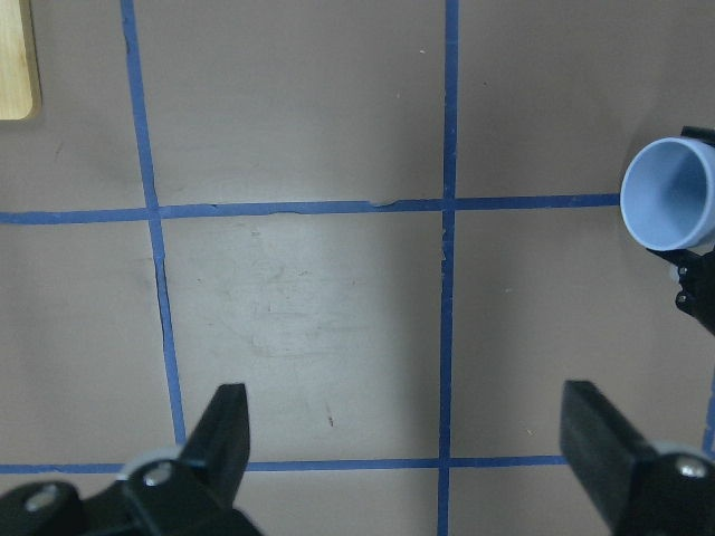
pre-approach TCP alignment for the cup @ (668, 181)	8.2 in to the right, 2.1 in up
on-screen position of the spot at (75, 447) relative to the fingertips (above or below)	below
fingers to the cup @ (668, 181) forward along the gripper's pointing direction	9.9 in
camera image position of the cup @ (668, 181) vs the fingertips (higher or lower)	higher
